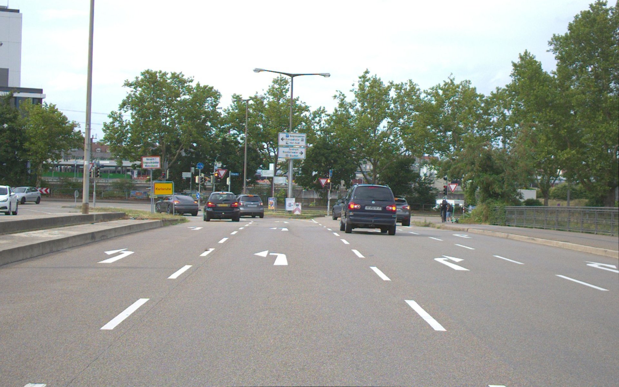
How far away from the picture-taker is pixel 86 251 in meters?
22.8

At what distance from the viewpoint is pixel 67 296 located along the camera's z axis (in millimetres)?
13955

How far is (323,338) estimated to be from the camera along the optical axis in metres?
10.6

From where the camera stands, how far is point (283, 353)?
9.58 metres

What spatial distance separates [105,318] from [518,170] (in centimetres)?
5574

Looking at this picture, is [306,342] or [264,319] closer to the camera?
[306,342]

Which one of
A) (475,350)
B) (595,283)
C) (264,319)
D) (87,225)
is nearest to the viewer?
(475,350)

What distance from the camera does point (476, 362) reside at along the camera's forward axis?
9424mm

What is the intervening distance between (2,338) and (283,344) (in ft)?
8.67

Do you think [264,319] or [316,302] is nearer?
[264,319]

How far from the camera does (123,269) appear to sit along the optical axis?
1812 centimetres

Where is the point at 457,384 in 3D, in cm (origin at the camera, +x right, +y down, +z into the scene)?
(114, 147, 838)

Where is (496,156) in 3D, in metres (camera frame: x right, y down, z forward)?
(11.49, -1.99, 67.06)

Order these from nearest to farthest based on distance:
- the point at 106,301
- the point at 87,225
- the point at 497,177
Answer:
the point at 106,301
the point at 87,225
the point at 497,177

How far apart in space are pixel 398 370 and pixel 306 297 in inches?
208

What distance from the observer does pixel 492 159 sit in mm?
67016

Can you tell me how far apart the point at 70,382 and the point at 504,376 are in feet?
11.2

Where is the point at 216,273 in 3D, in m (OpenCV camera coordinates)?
(-1.46, 1.34, 17.75)

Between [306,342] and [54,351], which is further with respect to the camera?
[306,342]

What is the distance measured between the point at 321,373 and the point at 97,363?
186 cm

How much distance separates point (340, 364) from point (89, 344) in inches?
95.5

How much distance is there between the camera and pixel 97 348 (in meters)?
9.75

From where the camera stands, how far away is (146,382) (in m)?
8.20
